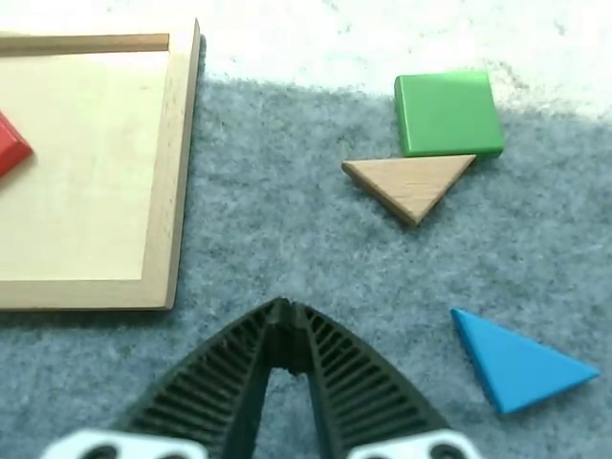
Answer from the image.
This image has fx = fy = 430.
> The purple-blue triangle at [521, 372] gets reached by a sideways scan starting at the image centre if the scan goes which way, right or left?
right
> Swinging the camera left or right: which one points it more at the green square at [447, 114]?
right
